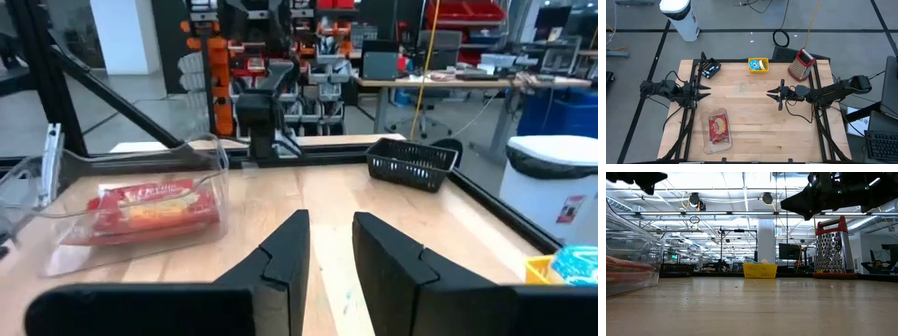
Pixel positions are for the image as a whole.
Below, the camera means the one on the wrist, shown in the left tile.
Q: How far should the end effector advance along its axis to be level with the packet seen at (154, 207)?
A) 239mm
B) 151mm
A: A) 239mm
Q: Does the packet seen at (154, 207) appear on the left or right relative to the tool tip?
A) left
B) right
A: A) left
